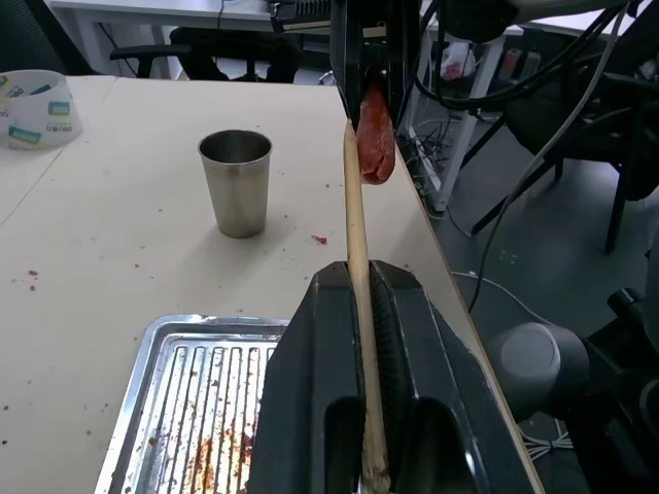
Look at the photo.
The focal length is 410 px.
[request] 12 centimeters wide hole, the grey metal cup seen at (237, 179) pass or not
[reply] yes
[request] Kindly provide the distance between the tray seen at (175, 381) and the grey metal cup seen at (237, 179). Measure in centimetres.
[reply] about 16.3 centimeters
[request] closest to cam between the tray seen at (175, 381) and the grey metal cup seen at (237, 179)?
[reply] the tray
[request] Can you estimate how long the grey metal cup seen at (237, 179) is in centimetres?
[reply] about 9.8 centimeters
